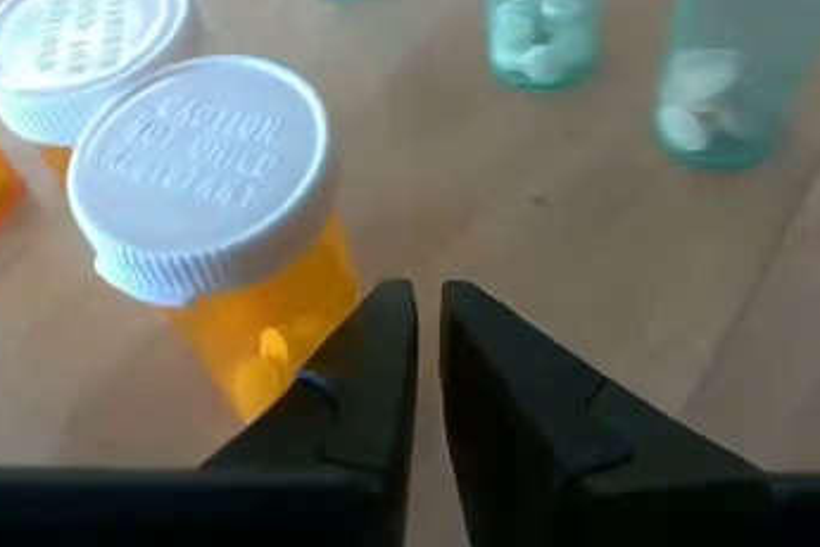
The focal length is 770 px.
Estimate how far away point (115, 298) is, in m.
0.138
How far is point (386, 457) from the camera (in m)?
0.061
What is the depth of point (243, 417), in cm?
12.1
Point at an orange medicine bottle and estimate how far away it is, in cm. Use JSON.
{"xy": [203, 174], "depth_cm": 8.1}
